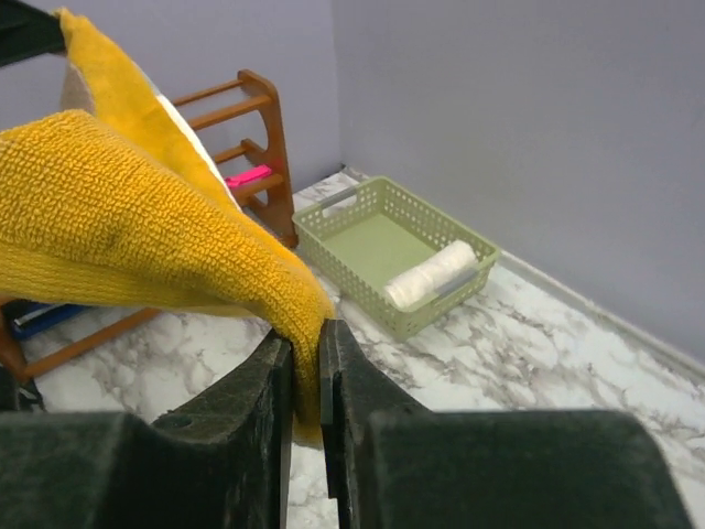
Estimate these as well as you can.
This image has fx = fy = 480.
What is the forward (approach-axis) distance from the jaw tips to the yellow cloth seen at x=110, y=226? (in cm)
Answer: That'd be 1.7 cm.
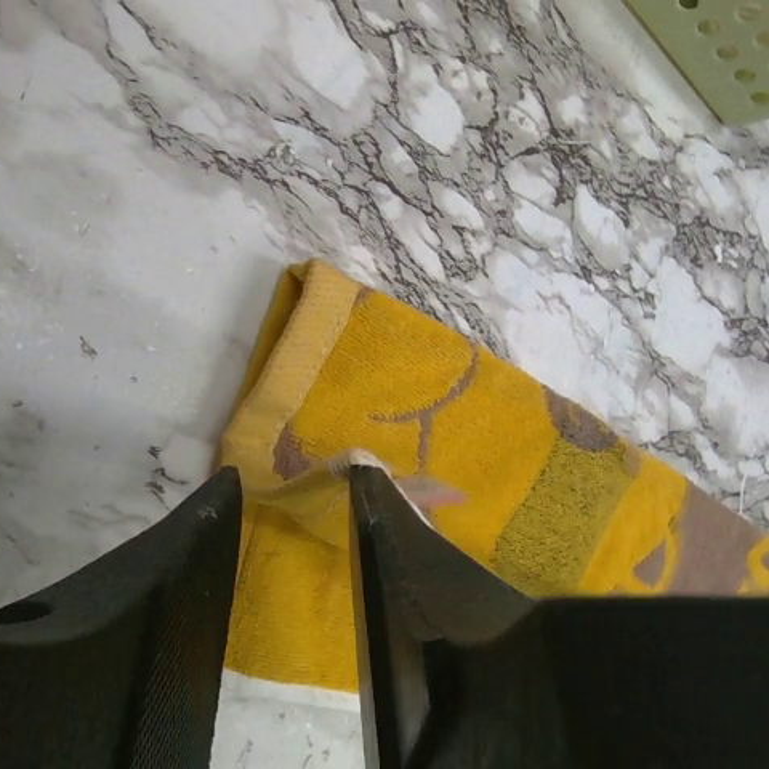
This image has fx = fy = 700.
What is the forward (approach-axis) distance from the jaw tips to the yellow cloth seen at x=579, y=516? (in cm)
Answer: That'd be 4.9 cm.
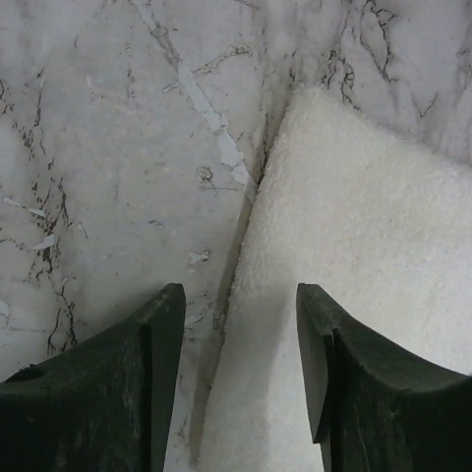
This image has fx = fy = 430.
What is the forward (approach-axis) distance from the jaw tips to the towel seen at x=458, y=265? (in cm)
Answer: That'd be 3.7 cm.
